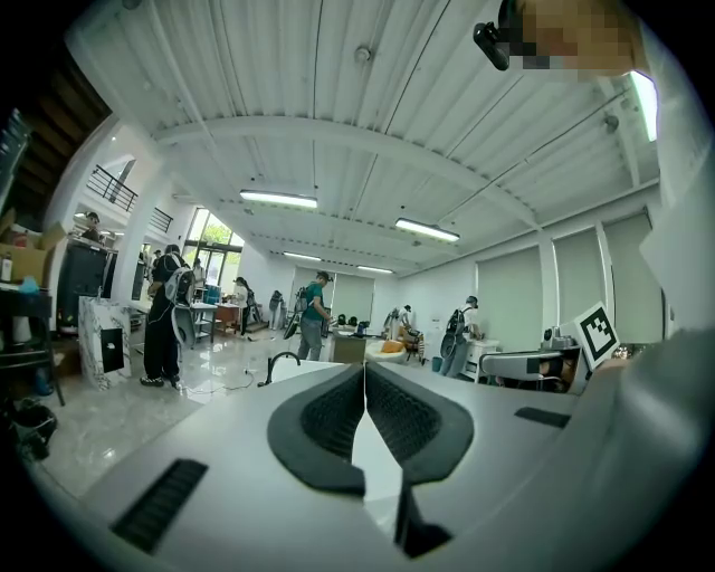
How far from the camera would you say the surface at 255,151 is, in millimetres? 1634mm
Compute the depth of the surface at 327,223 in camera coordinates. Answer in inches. 127in
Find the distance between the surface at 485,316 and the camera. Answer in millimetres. 3155mm
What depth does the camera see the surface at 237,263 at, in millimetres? 4535mm
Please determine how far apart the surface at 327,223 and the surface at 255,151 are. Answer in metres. 1.82m
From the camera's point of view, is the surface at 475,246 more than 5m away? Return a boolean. false
